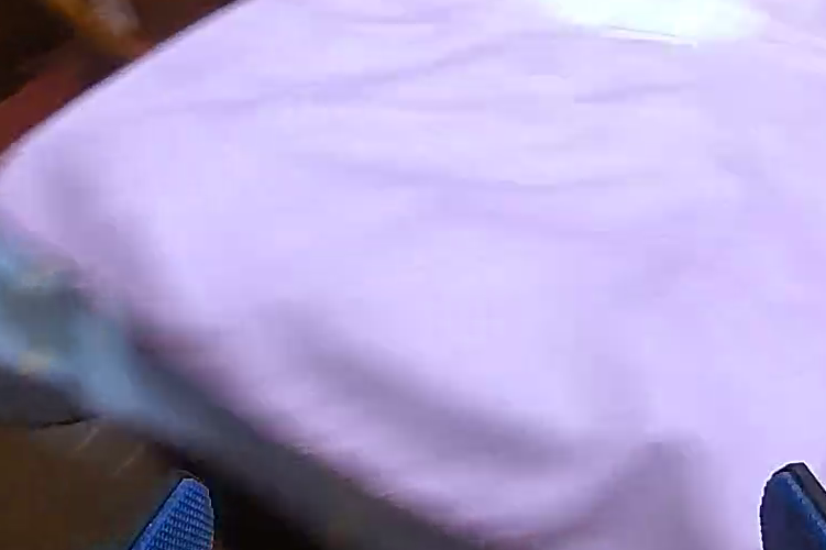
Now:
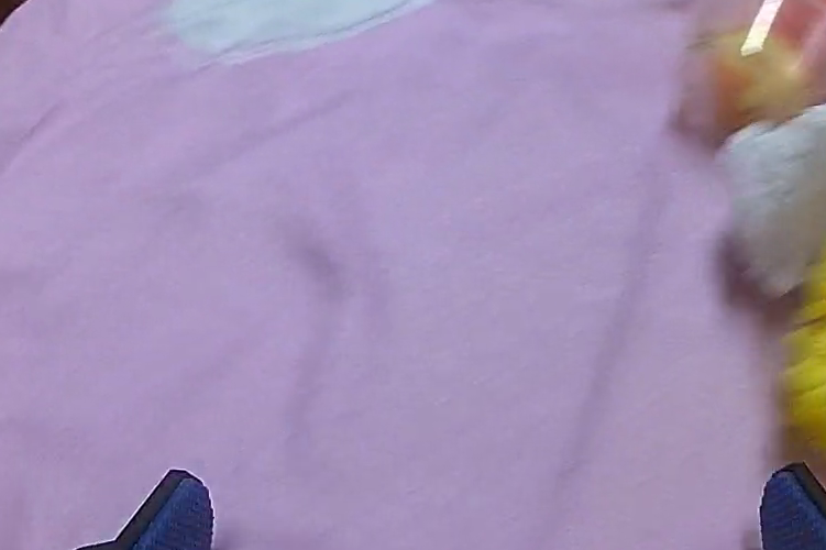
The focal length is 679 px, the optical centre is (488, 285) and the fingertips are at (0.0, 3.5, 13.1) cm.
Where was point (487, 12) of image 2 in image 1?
[785, 50]
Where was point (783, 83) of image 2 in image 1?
out of view
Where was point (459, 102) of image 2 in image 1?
[791, 103]
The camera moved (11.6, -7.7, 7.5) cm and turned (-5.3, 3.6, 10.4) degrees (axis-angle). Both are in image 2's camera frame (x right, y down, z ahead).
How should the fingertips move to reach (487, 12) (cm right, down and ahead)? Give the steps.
In image 1: (785, 50)
Lens distortion: too large to triangulate
Estimated depth ≈ 25.1 cm
Right of the camera ≈ 0.0 cm
Down from the camera ≈ -10.7 cm
Offset = (right, down, depth) - fingertips = (0.0, -10.7, 25.1) - (0.0, 3.5, 13.1) = (0.0, -14.2, 12.0) cm
Would the fingertips close on that exact spot? no
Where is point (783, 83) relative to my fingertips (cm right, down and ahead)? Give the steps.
In image 1: out of view, so can't triangulate
Estimated depth ≈ 17.2 cm
Right of the camera ≈ 8.3 cm
Down from the camera ≈ -5.7 cm
Offset = (right, down, depth) - fingertips = (8.3, -5.7, 17.2) - (0.0, 3.5, 13.1) = (8.3, -9.2, 4.1) cm
Would the fingertips close on that exact spot? no
